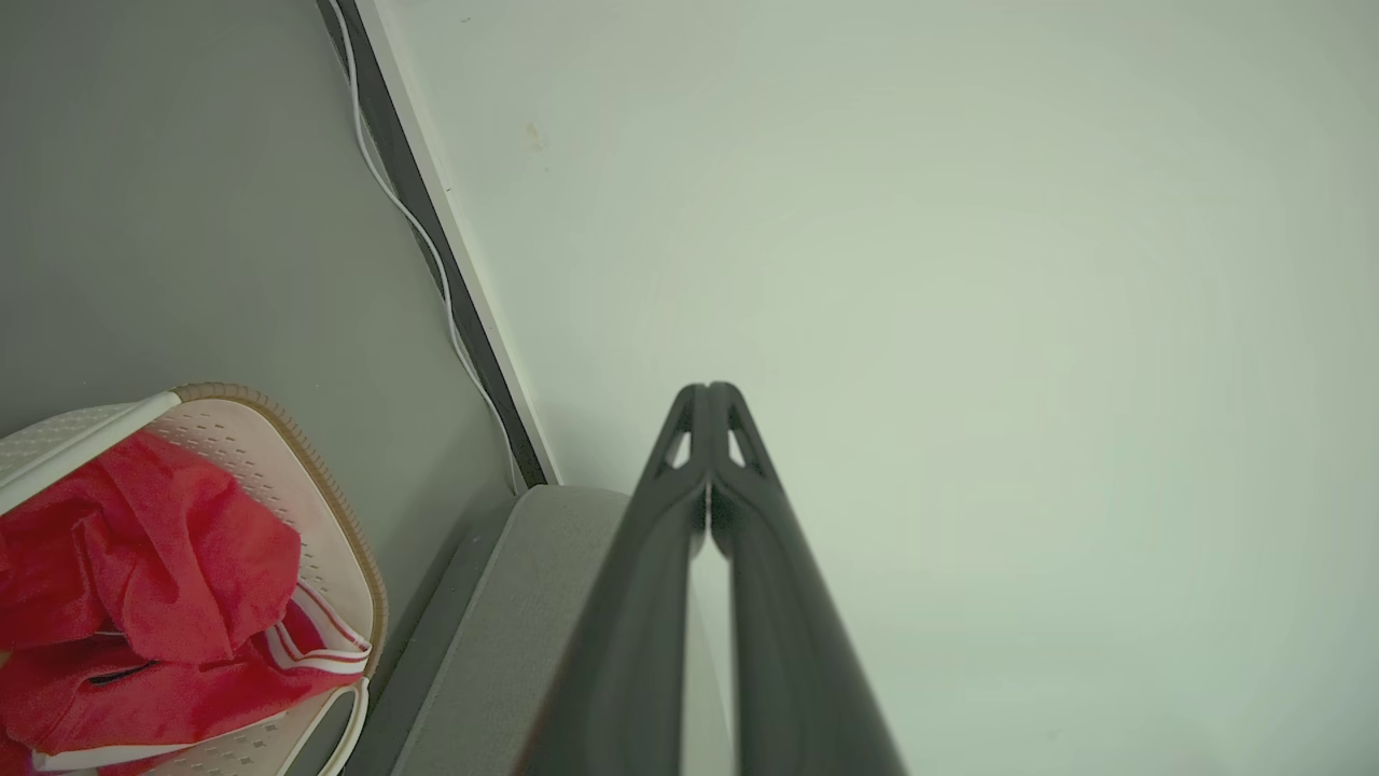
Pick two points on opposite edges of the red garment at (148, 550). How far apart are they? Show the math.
Actual size ≈ 13.9 cm
Opposite edges: (141, 658), (156, 436)
Apparent size = √((156 - 141)² + (658 - 436)²) = 223 px
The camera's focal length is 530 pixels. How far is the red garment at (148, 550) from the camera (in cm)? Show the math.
Distance = focal length · actual size / apparent size = 530 · 13.9 / 223 = 33.0 cm
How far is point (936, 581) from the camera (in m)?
0.870
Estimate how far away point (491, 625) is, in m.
0.610
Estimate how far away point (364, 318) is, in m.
0.624
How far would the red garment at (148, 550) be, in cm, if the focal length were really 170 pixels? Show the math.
Distance = focal length · actual size / apparent size = 170 · 13.9 / 223 = 10.6 cm
